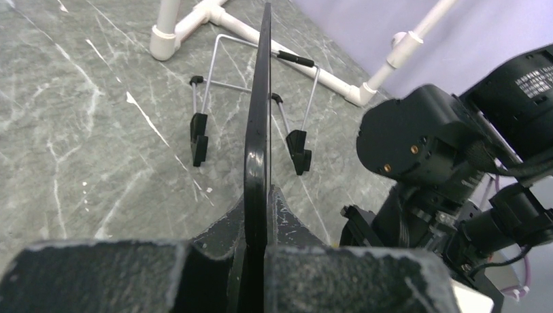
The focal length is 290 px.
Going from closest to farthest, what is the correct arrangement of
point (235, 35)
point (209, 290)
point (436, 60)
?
point (209, 290)
point (235, 35)
point (436, 60)

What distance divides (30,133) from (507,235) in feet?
2.126

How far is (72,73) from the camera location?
14.63 inches

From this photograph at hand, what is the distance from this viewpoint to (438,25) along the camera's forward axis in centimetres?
68.5

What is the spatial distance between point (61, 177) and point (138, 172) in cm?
7.0

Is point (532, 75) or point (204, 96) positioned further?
point (204, 96)

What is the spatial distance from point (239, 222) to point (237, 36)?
57.8 cm

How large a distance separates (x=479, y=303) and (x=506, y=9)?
670mm

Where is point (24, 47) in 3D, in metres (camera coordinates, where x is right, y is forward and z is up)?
(-0.314, 0.365, 0.136)

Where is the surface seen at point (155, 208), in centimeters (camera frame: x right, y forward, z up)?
(-12.9, 31.2, -5.5)

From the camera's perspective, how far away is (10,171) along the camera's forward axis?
0.274 m

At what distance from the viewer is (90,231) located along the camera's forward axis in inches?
10.72

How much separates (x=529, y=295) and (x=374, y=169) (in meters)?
0.519

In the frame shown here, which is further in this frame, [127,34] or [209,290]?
[127,34]

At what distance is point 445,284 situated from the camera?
3.2 centimetres

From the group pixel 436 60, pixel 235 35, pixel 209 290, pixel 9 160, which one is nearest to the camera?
pixel 209 290

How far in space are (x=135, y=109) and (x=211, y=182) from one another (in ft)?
0.460

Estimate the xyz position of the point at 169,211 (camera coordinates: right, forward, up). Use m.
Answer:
(-0.115, 0.317, -0.059)

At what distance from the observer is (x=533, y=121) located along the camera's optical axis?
0.646ft

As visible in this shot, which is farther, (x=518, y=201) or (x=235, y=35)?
(x=235, y=35)

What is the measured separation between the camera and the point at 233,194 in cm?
36.5

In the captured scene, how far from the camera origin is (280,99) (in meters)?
0.523

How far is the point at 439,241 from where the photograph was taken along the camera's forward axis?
0.246 m
